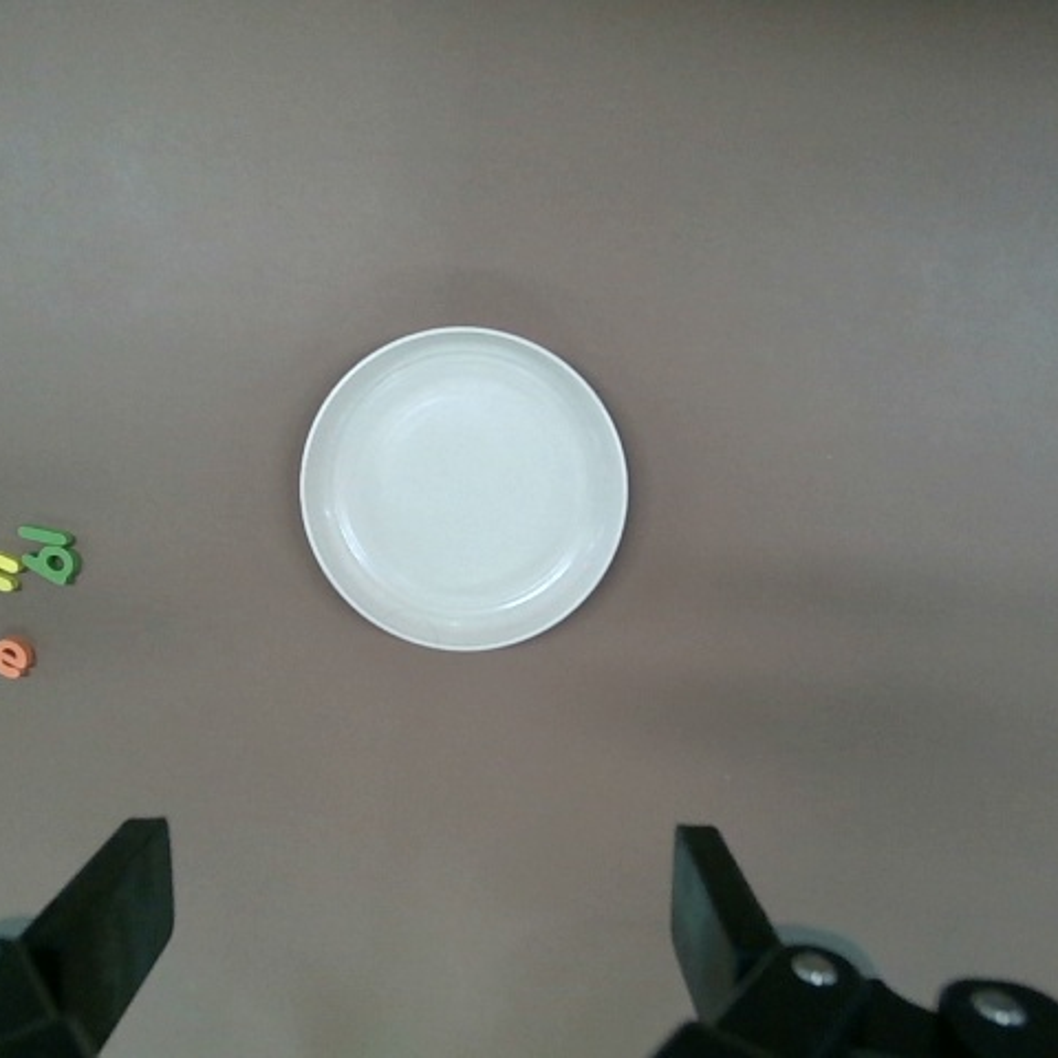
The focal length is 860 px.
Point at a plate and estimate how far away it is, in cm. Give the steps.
Pixel: (463, 479)
Opposite edges: (300, 488), (627, 488)
Size in the image = 627 − 300 = 327 px
True size ≈ 19.9 cm
Depth = focal length × true size / size in the image = 860 × 19.9 / 327 = 52.3 cm
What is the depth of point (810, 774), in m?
0.57
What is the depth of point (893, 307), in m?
0.51
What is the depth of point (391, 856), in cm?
59.4
